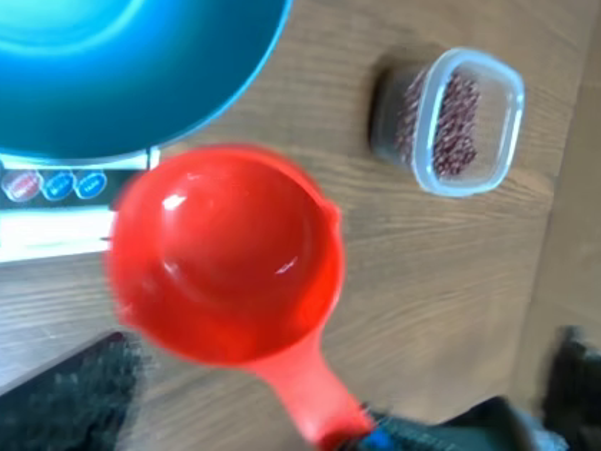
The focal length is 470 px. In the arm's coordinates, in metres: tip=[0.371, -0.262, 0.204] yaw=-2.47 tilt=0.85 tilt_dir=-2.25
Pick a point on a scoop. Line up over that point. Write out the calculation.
Scoop: pixel (225, 258)
Going straight down, the gripper lands at: (175, 259)
Error right in the image ≈ 0.012 m
Error up in the image ≈ -0.001 m
Image right, in the arm's axes = (cos(yaw), sin(yaw)) = (cos(-2.47), sin(-2.47)) = (-0.783, -0.622)
Image up, in the arm's axes = (-sin(yaw), cos(yaw)) = (0.622, -0.783)
Move = error right · image right + error up · image up = 0.012 · (-0.783, -0.622) + (-0.001) · (0.622, -0.783) = (-0.010, -0.007) m
Goal = tip + move = (0.371, -0.262) + (-0.010, -0.007) = (0.361, -0.269) m
Length of the move = √((-0.010)² + (-0.007)²) = 0.012 m
Lined up already (within 0.02 m)? 0.012 < 0.02, so yes
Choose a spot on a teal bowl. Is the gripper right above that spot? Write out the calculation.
Teal bowl: pixel (82, 43)
Going straight down, the gripper lands at: (175, 259)
Error right in the image ≈ 0.017 m, after correcting for the viewing angle (in raw pixels, the point is left of the landing spot)
Error up in the image ≈ 0.063 m
Image right, in the arm's axes = (cos(yaw), sin(yaw)) = (cos(-2.47), sin(-2.47)) = (-0.783, -0.622)
Image up, in the arm's axes = (-sin(yaw), cos(yaw)) = (0.622, -0.783)
Move = error right · image right + error up · image up = 0.017 · (-0.783, -0.622) + 0.063 · (0.622, -0.783) = (0.026, -0.060) m
Goal = tip + move = (0.371, -0.262) + (0.026, -0.060) = (0.397, -0.322) m
Length of the move = √(0.026² + (-0.060)²) = 0.065 m
Lined up (within 0.02 m)? 0.065 ≥ 0.02, so no
